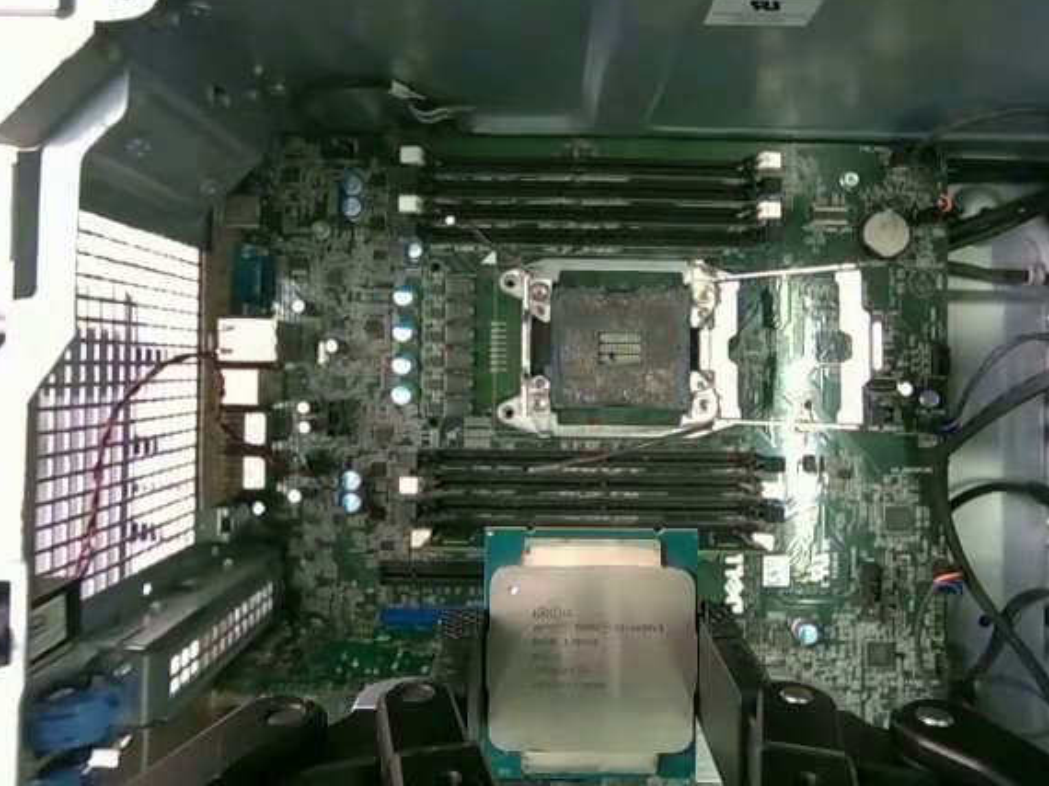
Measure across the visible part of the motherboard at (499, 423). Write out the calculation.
Actual size ≈ 29.9 cm
Endpoints: (228, 417), (940, 434)
Size in pixels = √((940 - 228)² + (434 - 417)²) = 712 px
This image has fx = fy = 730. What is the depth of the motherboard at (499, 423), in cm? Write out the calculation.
Distance from the camera = focal length · actual size / size in pixels = 730 · 29.9 / 712 = 30.7 cm
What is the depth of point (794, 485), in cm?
31.3
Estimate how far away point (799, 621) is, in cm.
31.1
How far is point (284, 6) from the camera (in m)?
0.206
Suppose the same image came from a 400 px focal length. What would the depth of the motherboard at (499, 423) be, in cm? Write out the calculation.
Distance from the camera = focal length · actual size / size in pixels = 400 · 29.9 / 712 = 16.8 cm
